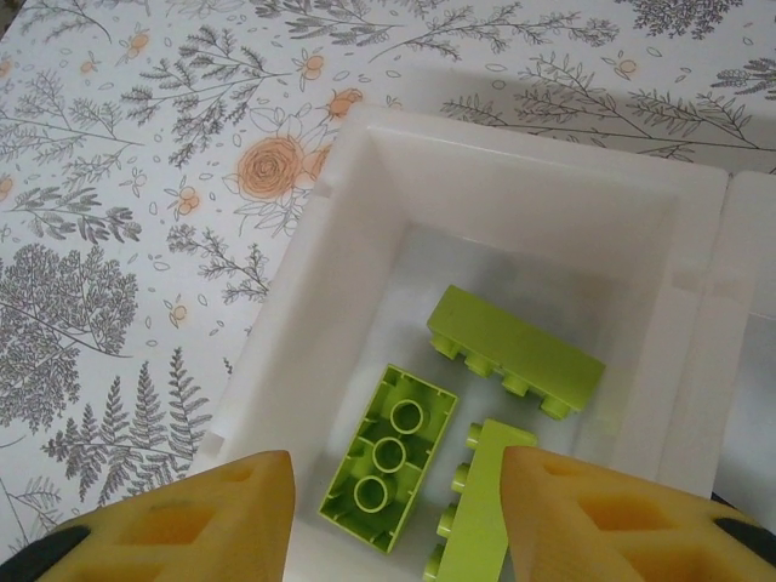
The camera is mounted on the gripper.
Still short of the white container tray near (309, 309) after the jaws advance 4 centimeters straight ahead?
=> yes
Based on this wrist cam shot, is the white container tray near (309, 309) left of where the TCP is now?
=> yes
